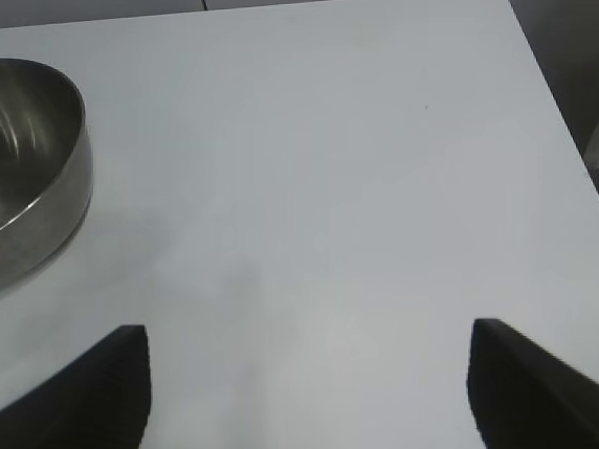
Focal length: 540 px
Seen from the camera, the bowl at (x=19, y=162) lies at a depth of 0.483 metres.
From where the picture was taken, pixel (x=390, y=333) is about 0.367 metres away.
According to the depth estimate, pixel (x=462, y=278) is 0.394 metres from the camera.
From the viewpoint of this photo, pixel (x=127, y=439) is 0.107 metres away.
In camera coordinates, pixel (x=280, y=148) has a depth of 0.492 metres.
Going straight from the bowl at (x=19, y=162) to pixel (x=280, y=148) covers 0.233 metres.
